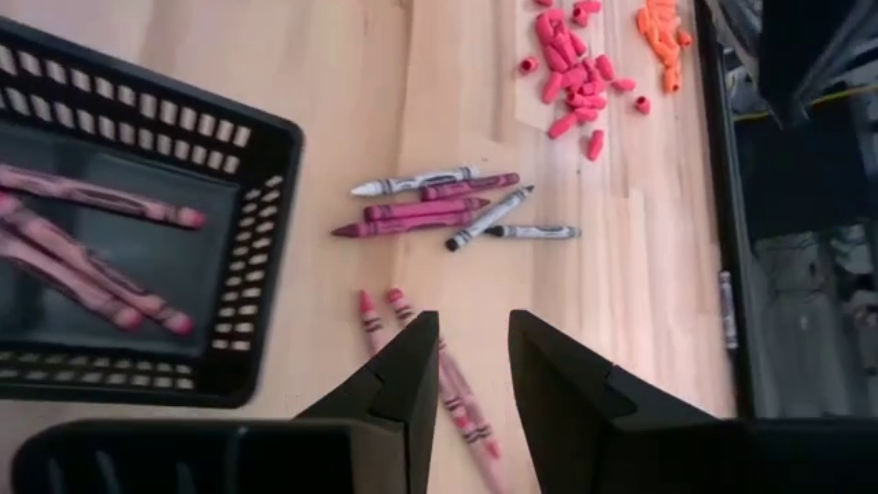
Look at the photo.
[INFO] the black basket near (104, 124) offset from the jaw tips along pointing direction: 8.8 cm
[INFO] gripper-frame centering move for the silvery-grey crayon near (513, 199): 4.4 cm right / 2.1 cm down
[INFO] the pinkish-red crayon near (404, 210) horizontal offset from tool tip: 2.9 cm left
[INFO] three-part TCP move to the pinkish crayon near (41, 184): 16.3 cm left / 2.0 cm up / 7.2 cm forward
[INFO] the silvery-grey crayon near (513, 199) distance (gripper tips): 21.3 cm
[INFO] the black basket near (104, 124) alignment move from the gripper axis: 14.4 cm left / 4.1 cm up
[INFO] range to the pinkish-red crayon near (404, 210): 25.9 cm
